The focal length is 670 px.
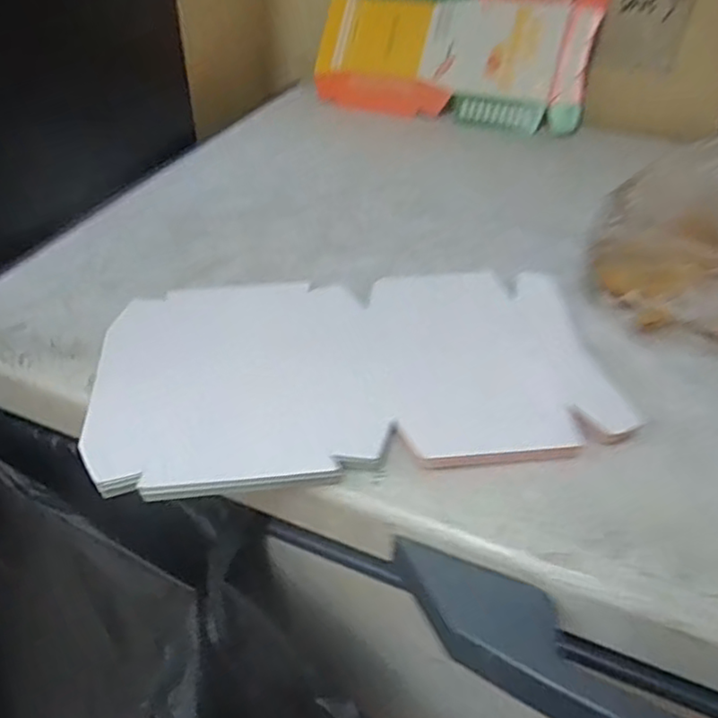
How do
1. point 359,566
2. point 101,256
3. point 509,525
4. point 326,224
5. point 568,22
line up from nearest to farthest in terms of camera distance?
point 509,525 < point 359,566 < point 101,256 < point 326,224 < point 568,22

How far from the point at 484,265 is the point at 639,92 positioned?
0.39 meters

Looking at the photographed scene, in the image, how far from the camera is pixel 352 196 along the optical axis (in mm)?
648

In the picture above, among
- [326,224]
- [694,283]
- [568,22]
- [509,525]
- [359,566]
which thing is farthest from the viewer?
[568,22]

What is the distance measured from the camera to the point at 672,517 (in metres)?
0.36

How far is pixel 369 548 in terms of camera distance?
39.3 cm

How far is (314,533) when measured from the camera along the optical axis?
0.41 m

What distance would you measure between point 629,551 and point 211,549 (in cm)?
24.2

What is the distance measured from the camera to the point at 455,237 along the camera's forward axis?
58.8 cm

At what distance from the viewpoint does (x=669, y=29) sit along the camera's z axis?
2.402 feet

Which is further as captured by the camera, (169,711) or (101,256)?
(101,256)

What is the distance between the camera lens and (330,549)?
1.341 ft

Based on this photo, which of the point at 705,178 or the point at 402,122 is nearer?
the point at 705,178

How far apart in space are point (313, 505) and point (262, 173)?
0.40 metres

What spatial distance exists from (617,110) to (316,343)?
0.53m

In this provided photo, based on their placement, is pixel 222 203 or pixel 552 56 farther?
pixel 552 56

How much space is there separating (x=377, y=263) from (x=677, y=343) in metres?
0.22

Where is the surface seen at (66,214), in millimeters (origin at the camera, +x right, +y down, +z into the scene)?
(-329, -162, 738)

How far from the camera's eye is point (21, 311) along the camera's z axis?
476mm

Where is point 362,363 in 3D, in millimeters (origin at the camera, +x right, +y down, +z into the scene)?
(2, 3, 445)

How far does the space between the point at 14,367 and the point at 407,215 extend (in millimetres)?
364

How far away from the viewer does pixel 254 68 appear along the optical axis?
92.7 centimetres

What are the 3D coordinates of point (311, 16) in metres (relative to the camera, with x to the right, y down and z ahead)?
(-0.064, -0.455, 0.882)
